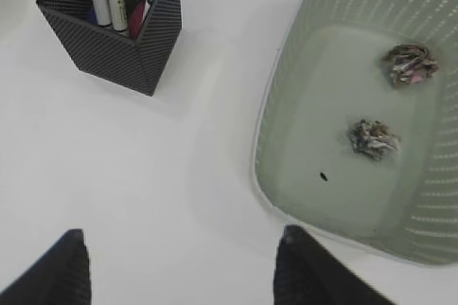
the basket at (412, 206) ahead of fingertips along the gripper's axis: 202 millimeters
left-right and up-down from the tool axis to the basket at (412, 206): Right by 182 millimeters, then down by 119 millimeters
